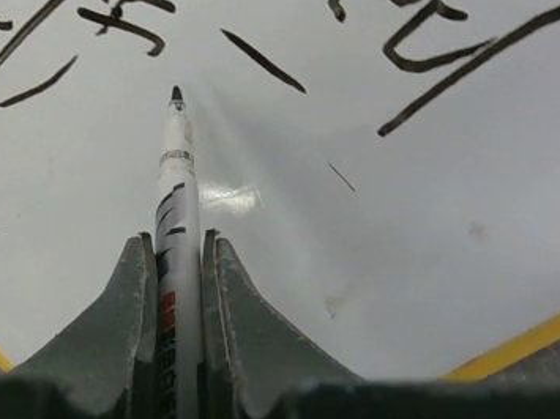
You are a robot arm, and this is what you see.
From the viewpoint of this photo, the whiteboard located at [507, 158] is 185 mm away.
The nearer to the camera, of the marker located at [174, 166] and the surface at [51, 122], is the marker located at [174, 166].
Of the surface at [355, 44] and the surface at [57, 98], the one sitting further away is the surface at [57, 98].
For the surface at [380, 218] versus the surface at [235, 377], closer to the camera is the surface at [235, 377].
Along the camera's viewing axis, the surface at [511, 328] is 203 mm out.
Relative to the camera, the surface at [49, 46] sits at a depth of 211 mm.
